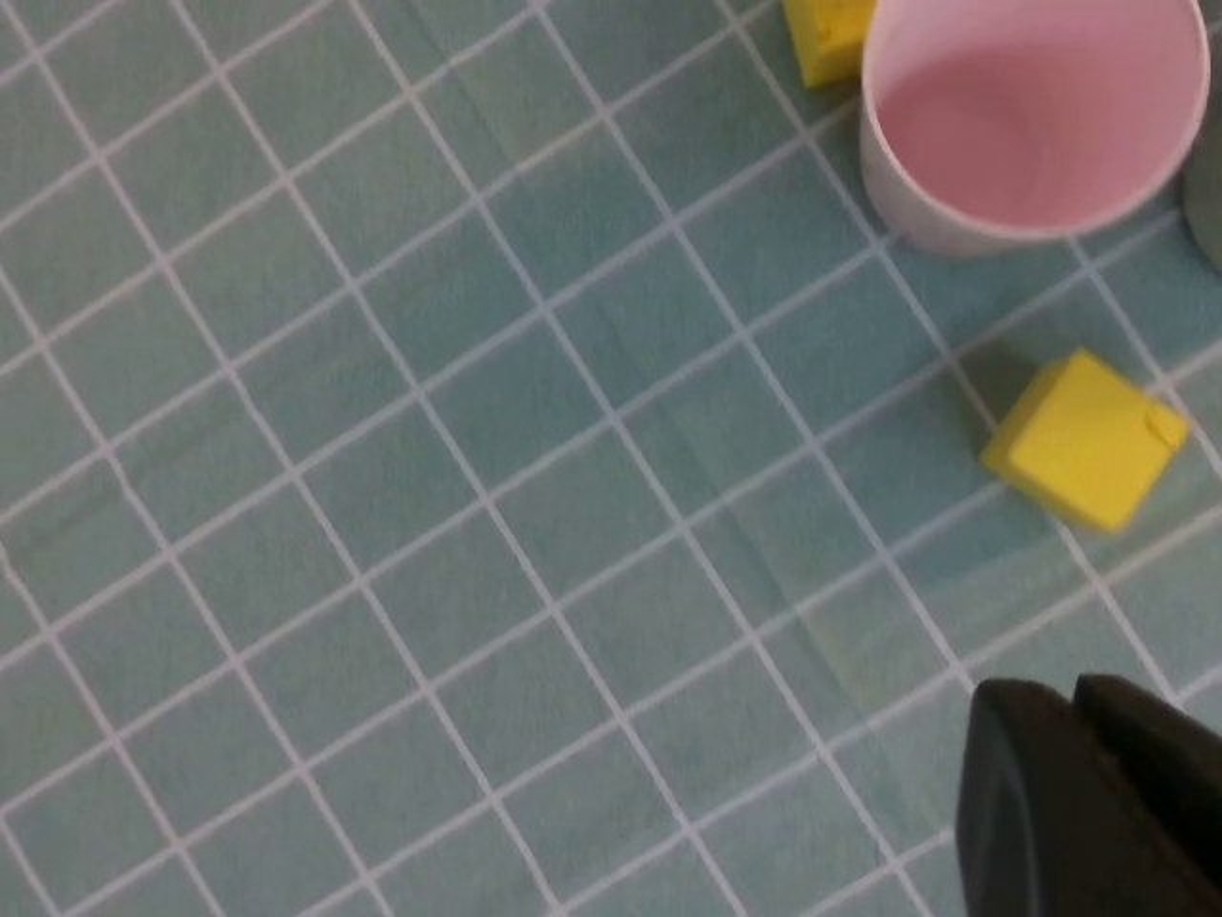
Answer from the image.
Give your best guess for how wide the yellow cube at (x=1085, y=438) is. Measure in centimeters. About 4.4 centimeters across.
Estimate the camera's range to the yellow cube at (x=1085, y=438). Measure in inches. Around 12.5 inches.
